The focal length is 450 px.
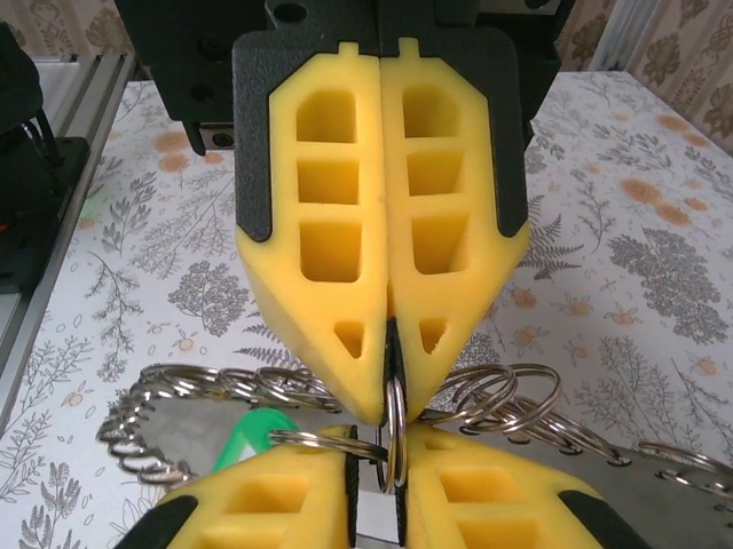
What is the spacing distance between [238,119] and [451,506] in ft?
0.226

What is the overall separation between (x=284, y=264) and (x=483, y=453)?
1.78 inches

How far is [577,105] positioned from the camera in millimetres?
586

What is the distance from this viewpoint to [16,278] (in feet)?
1.071

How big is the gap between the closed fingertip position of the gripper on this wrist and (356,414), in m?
0.019

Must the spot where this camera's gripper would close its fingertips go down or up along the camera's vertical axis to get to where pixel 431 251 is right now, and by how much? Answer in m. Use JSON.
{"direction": "up", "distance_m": 0.040}

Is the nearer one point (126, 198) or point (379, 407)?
point (379, 407)

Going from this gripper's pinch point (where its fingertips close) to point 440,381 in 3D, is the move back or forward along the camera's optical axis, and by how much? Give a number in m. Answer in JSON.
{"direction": "back", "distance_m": 0.019}

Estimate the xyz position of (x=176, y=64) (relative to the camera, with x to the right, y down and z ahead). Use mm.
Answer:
(-44, -48, 101)

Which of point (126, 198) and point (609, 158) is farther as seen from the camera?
point (609, 158)

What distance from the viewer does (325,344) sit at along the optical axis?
73 mm

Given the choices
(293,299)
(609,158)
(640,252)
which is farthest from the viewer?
(609,158)

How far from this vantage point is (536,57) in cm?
11.3

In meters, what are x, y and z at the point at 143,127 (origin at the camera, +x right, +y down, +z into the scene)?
(-0.248, -0.161, 0.487)

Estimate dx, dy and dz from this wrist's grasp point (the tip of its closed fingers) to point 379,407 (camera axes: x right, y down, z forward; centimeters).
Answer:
(0.0, -1.4, -2.0)

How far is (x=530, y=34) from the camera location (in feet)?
0.363

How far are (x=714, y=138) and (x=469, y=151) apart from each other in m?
0.689

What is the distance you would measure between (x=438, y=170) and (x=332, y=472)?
55 mm

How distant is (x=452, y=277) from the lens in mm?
76

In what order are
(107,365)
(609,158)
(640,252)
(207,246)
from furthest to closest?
(609,158), (640,252), (207,246), (107,365)

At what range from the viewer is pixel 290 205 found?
75 millimetres

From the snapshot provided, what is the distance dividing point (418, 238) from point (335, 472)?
0.042 meters

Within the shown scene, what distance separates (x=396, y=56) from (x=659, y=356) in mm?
340

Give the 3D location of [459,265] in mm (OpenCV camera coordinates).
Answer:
(17, -2, 82)

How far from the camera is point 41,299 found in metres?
0.329

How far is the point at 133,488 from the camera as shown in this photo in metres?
0.247
